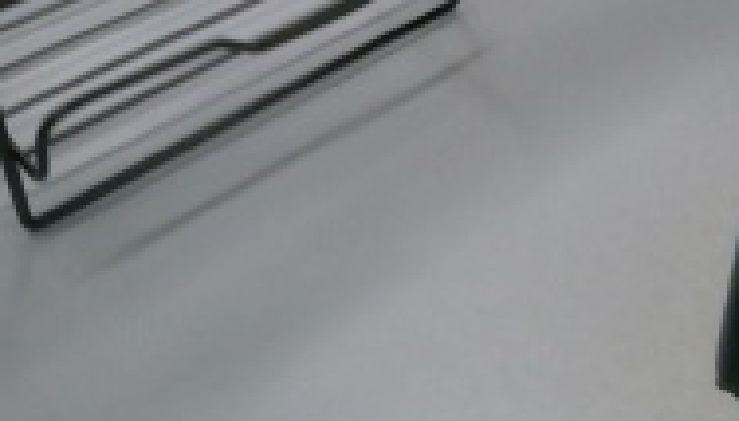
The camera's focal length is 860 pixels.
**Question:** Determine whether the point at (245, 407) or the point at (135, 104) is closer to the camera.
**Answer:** the point at (245, 407)

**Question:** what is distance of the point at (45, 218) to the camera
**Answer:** about 25.4cm

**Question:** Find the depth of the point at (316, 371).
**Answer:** about 23.9cm

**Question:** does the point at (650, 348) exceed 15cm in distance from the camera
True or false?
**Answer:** true

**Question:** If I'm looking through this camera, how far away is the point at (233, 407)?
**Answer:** about 22.8cm

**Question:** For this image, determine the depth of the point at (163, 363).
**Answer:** about 23.3cm

